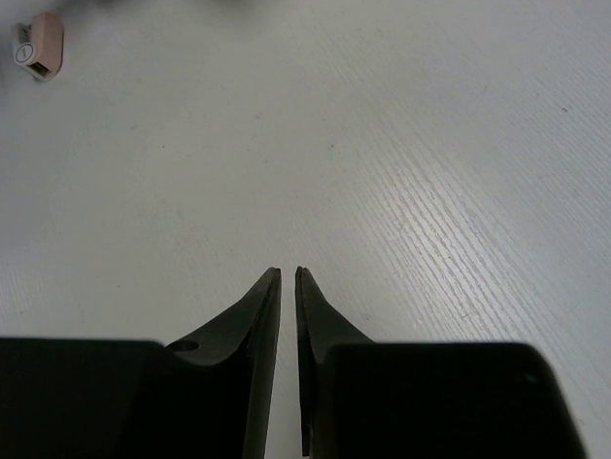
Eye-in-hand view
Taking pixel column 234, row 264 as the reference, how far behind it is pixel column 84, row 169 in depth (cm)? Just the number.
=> 6.3
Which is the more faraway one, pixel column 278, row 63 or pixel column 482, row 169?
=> pixel column 278, row 63
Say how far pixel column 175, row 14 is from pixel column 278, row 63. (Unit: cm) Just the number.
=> 13.2
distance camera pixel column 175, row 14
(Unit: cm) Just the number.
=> 36.9
